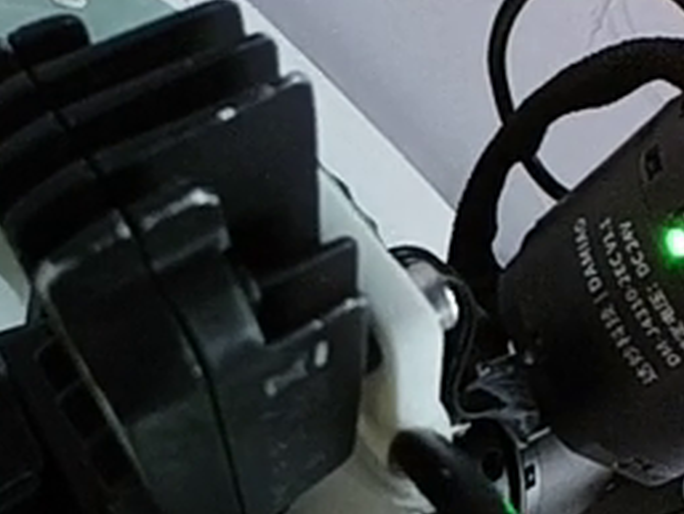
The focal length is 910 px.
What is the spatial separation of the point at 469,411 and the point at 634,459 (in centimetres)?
3.2

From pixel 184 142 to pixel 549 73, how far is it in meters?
0.52

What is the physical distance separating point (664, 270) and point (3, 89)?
4.13 inches

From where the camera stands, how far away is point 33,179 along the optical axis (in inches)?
2.32

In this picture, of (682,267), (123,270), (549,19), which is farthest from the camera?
(549,19)

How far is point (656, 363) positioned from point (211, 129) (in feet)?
0.33

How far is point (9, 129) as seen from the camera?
6.1cm

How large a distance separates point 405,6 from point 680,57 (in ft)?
1.35

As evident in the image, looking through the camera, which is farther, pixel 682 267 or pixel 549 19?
pixel 549 19

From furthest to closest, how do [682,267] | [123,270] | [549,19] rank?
[549,19]
[682,267]
[123,270]

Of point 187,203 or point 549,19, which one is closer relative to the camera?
point 187,203

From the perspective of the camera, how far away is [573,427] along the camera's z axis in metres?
0.16

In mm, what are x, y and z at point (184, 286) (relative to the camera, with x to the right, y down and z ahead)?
(-10, 2, 59)

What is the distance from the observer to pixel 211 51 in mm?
65

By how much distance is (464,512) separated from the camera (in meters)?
0.08

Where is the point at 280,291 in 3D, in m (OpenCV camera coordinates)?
(-0.004, 0.002, 0.065)

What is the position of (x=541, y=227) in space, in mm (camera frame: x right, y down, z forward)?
(37, -6, 165)

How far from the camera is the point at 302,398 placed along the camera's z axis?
0.07 metres

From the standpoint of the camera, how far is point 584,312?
14.8cm

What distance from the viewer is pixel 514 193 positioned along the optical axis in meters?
0.59

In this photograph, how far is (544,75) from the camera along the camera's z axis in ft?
1.80

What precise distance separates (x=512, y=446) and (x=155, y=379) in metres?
0.12

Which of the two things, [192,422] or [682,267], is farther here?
[682,267]
